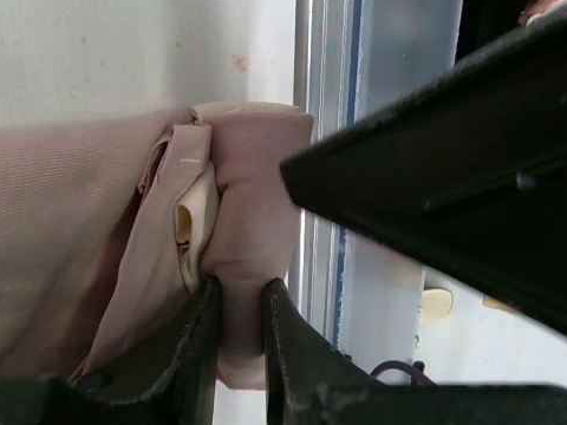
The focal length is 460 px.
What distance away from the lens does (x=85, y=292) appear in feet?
0.346

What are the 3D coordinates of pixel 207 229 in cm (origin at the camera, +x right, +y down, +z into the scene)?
(-2.2, 0.5, 13.1)

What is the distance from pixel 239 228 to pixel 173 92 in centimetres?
4.2

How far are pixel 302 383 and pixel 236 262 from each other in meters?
0.065

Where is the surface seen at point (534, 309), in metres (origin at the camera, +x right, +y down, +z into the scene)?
(0.048, 0.019, 0.088)

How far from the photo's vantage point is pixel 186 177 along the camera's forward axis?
12.0 centimetres

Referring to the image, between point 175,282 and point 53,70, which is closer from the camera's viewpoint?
point 53,70

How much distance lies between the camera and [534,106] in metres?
0.085

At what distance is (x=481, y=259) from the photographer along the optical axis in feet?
0.304

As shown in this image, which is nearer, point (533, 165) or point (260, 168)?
point (533, 165)

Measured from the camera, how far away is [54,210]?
0.093m

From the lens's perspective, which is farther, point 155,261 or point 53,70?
point 155,261

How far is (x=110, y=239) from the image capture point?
0.109 meters

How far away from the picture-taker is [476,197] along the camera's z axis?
0.092 meters

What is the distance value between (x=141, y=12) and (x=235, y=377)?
108mm

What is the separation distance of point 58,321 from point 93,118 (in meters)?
0.046

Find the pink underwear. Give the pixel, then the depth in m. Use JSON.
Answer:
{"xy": [251, 206], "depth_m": 0.130}

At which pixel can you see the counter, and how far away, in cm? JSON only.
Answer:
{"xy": [60, 17], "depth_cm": 9.0}

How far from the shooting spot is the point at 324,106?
0.751ft
